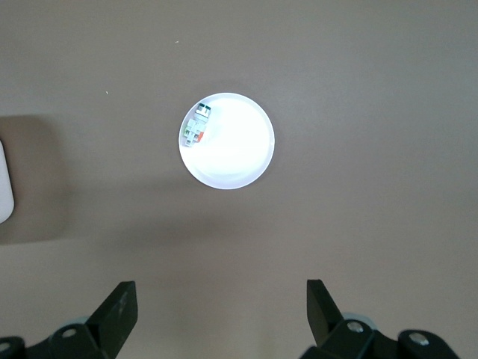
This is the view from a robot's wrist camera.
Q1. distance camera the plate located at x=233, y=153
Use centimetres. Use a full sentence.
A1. In this image, the depth of the plate located at x=233, y=153 is roughly 57.6 cm.

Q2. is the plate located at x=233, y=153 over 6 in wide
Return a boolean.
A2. true

